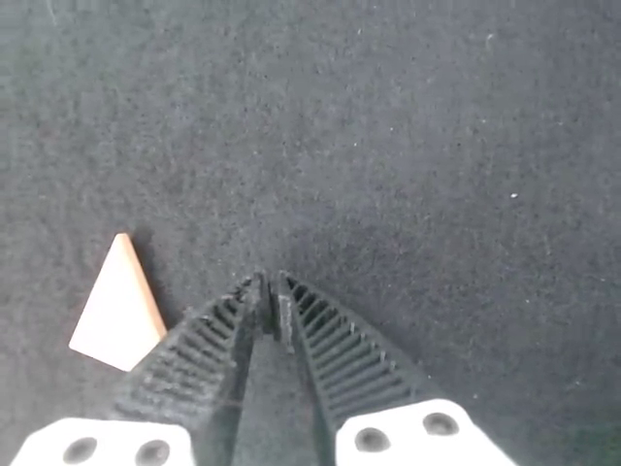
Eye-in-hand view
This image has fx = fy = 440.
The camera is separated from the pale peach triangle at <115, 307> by 13.0 centimetres.
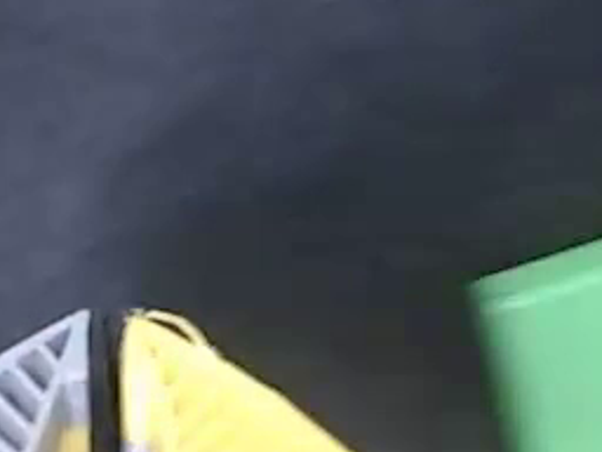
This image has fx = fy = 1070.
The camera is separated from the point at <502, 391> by 14.3 centimetres.
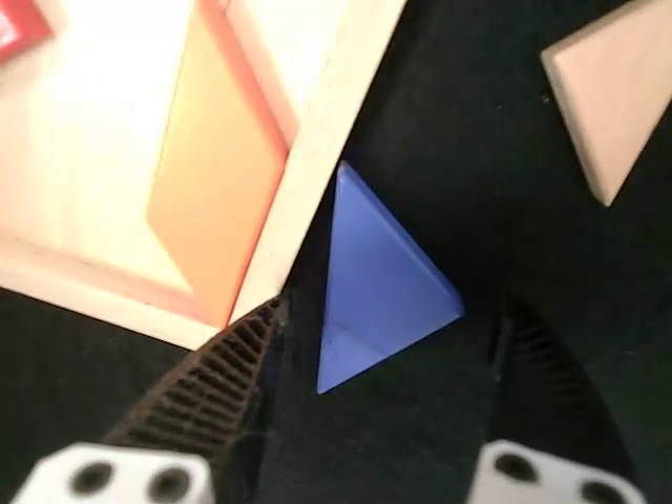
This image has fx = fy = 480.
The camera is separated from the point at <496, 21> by 9.4 centimetres.
